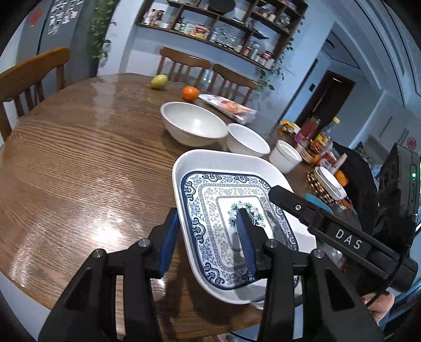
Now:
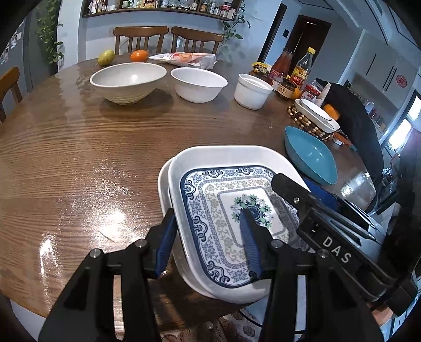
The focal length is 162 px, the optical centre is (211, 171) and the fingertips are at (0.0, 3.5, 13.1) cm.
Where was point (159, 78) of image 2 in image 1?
[222, 136]
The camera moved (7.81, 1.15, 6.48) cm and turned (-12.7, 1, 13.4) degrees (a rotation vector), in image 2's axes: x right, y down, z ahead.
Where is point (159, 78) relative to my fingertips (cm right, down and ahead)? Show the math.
Same point in image 1: (222, 136)
Lens distortion: too large to triangulate
Estimated depth ~ 21.2 cm
Right of the camera ~ -8.1 cm
Down from the camera ~ -14.6 cm
Offset = (right, down, depth) - fingertips = (-8.1, -14.6, 21.2) - (0.0, 3.5, 13.1) = (-8.1, -18.1, 8.1) cm
Between the fingers? no
